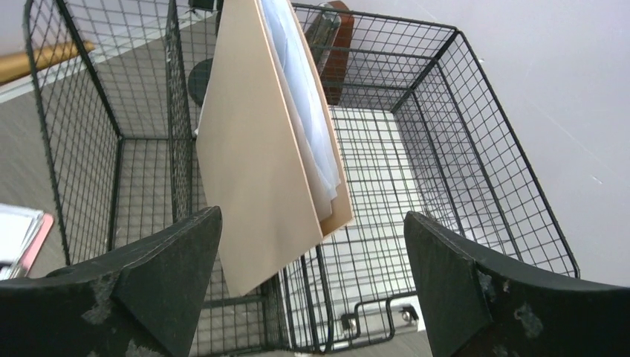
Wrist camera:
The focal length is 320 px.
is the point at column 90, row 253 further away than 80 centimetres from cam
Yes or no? no
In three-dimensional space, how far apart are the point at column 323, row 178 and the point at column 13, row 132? 47.1 centimetres
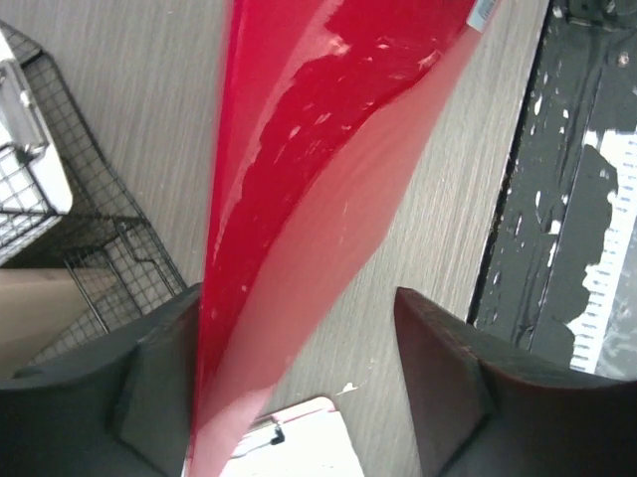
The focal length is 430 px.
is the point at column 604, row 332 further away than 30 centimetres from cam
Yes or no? yes
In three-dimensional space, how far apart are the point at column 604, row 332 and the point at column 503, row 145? 21.5 centimetres
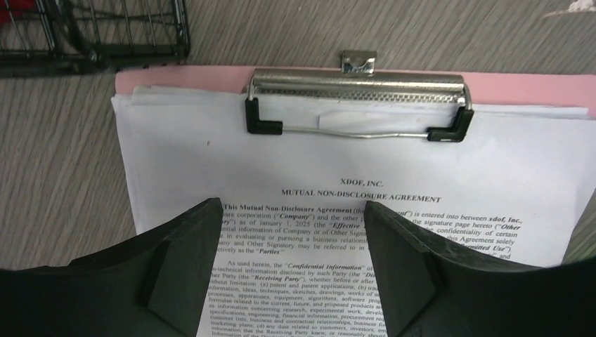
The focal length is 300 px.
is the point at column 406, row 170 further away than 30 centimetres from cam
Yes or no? no
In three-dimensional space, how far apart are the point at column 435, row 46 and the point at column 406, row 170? 5.5 centimetres
